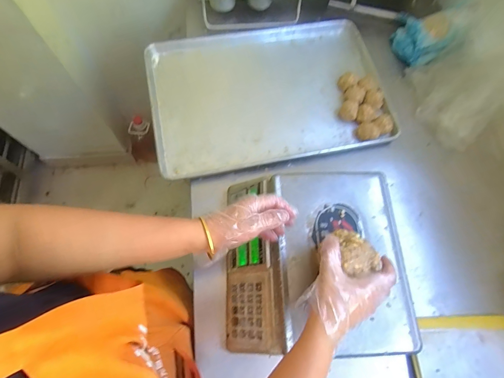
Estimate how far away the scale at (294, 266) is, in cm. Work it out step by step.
Edge pixels: (226, 265), (405, 265)
Actual span ≈ 34.9 cm
Apparent span = 405 - 226 = 179 px
Focal length ≈ 290 px
Depth = focal length × actual span / apparent span = 290 × 34.9 / 179 = 56.5 cm
